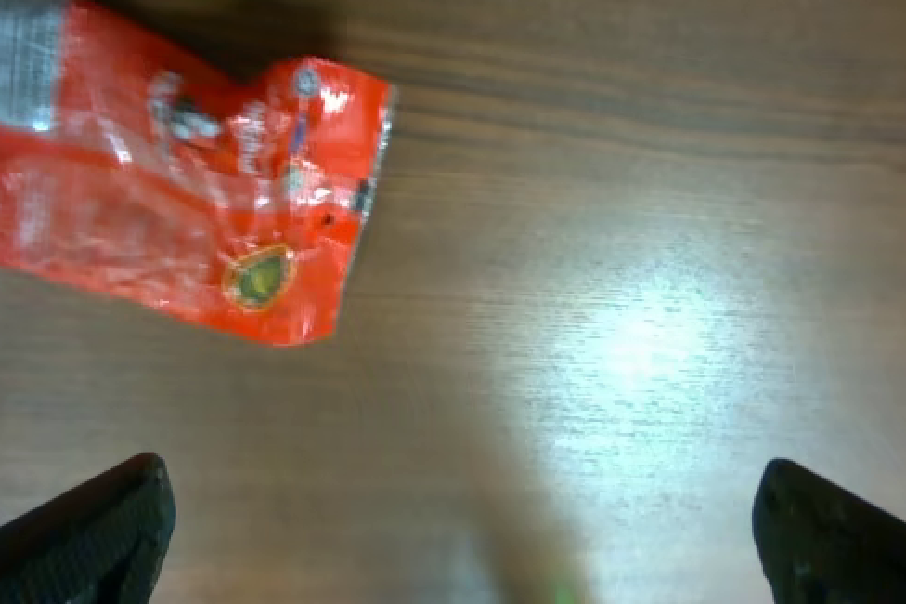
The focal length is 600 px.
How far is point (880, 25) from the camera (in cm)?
22.7
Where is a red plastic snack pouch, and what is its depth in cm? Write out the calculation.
Location: (84, 166)
Opposite edges: (65, 281), (133, 26)
Size in the image = √((133 - 65)² + (281 - 26)²) = 264 px
Physical size ≈ 8.8 cm
Depth = focal length × physical size / size in the image = 600 × 8.8 / 264 = 20.0 cm
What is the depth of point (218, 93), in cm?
18.8
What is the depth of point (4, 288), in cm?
23.5
